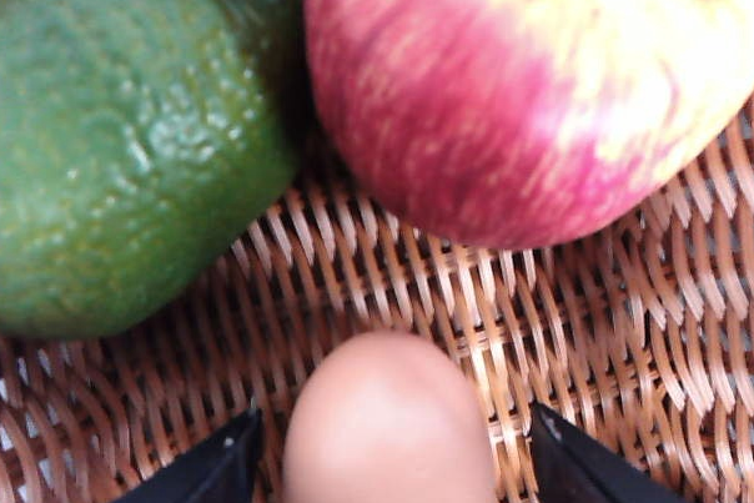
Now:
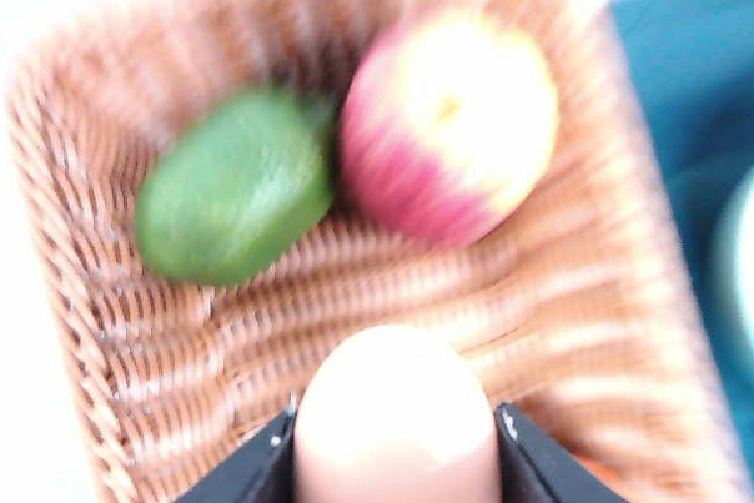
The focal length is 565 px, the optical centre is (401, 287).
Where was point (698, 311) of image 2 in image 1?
out of view
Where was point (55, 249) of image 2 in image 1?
out of view
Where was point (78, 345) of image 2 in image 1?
out of view
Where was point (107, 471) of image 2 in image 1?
out of view
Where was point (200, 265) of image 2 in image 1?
[24, 312]
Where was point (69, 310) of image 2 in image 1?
out of view
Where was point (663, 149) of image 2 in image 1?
out of view
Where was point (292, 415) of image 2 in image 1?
on the gripper
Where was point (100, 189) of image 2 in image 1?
out of view
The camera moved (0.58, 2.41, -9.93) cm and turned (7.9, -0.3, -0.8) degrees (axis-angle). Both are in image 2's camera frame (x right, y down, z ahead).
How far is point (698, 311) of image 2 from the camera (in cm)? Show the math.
Same point in image 1: out of view, so can't triangulate
Depth by eye ≈ 25.1 cm
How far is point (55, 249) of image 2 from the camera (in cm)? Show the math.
Same point in image 1: out of view, so can't triangulate
Depth by eye ≈ 18.2 cm
